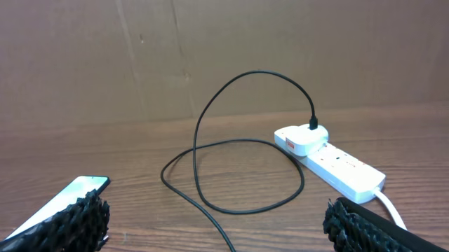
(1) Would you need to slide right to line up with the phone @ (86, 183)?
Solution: no
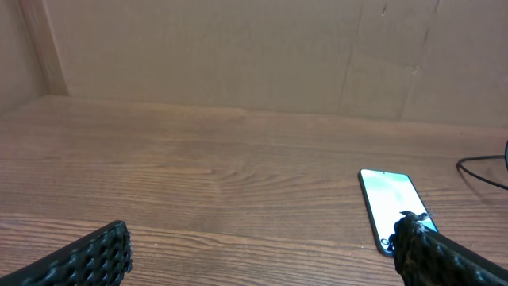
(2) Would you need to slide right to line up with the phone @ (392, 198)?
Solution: yes
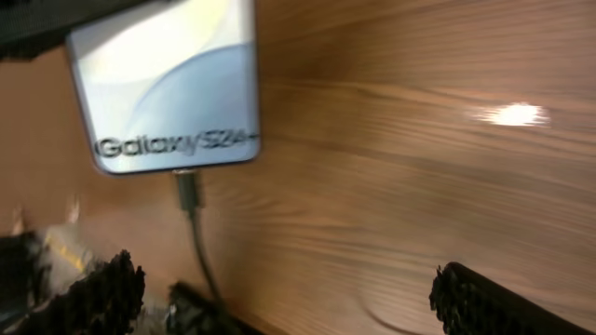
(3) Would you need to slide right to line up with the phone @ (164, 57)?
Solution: no
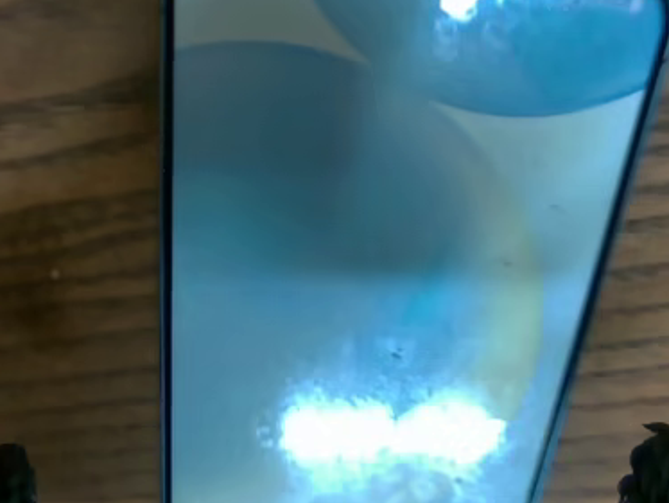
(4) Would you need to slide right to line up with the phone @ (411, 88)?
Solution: yes
